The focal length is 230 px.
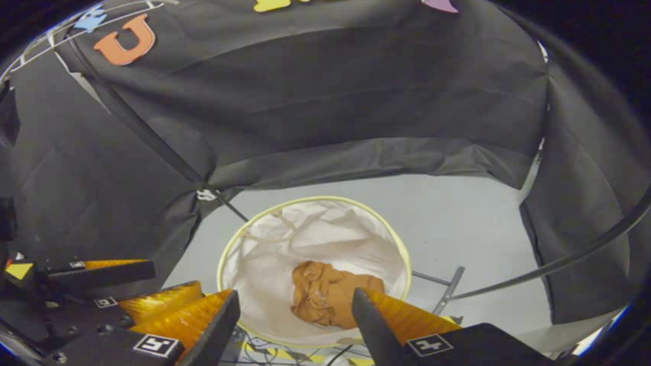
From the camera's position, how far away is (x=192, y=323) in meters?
0.082

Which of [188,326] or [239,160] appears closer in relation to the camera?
[188,326]

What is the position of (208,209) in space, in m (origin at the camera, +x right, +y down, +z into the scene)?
(-0.583, 0.134, 1.048)

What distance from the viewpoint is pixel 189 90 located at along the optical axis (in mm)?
603

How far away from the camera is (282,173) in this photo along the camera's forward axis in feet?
3.345

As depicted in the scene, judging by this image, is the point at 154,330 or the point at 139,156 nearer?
the point at 154,330

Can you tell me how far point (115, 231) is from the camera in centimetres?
71.3

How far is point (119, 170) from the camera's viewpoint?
1.997 ft

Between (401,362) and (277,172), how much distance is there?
99.8 cm

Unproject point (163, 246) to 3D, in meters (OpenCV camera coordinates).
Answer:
(-0.854, 0.347, 0.952)

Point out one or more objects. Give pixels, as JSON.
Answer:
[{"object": "hamper", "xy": [271, 253]}, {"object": "clothes", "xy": [333, 292]}]

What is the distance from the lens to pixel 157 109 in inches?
22.78

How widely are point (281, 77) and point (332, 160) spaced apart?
47.7cm

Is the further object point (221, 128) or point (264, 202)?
point (264, 202)

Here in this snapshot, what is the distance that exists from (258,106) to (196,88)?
243mm

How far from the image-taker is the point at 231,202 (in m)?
1.072

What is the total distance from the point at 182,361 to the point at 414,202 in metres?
0.869

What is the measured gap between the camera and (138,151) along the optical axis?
62.4cm
